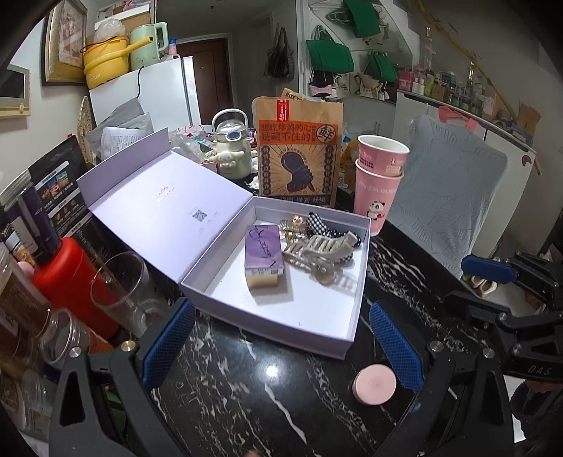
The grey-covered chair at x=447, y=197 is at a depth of 25 in.
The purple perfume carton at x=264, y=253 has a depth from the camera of 11 in.
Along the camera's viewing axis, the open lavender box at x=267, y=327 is 9 in out.
